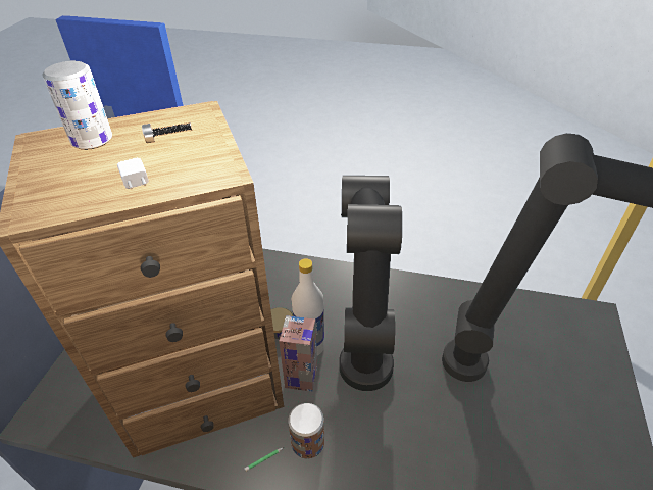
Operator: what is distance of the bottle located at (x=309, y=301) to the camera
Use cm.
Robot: 112.3
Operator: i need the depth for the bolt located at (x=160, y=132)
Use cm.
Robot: 79.9
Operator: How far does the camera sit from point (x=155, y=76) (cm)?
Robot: 252.8
